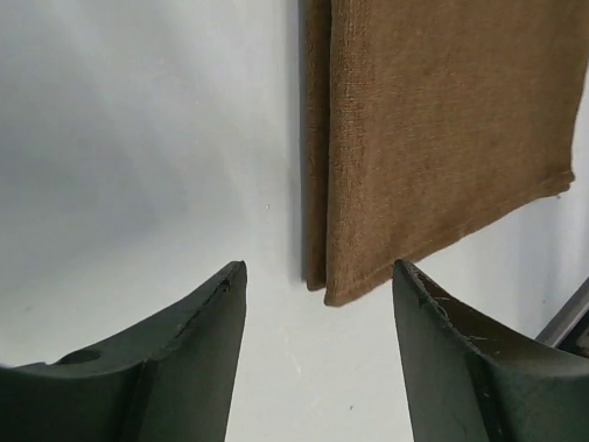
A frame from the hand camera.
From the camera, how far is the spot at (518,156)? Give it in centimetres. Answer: Roughly 29.0 centimetres
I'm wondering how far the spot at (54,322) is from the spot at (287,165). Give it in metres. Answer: Roughly 0.101 metres
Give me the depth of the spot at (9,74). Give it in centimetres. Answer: Roughly 12.7 centimetres
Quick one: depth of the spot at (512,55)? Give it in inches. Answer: Roughly 9.9 inches
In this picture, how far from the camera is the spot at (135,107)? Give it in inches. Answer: Roughly 5.8 inches
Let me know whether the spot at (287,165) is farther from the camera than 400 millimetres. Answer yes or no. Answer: No
